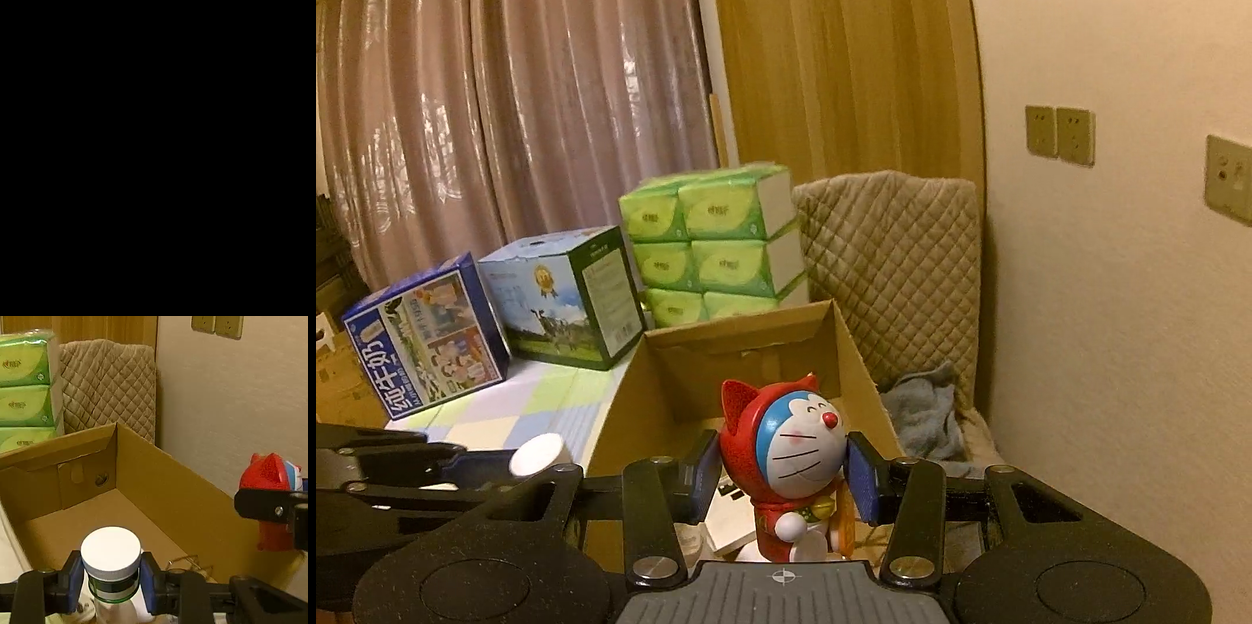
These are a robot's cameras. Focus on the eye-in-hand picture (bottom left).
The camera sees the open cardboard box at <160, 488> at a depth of 0.422 metres.
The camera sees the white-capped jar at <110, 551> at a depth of 0.135 metres.
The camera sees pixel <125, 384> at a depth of 0.831 metres.
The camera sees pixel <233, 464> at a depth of 0.879 metres.
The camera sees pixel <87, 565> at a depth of 0.130 metres.
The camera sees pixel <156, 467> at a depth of 0.414 metres.
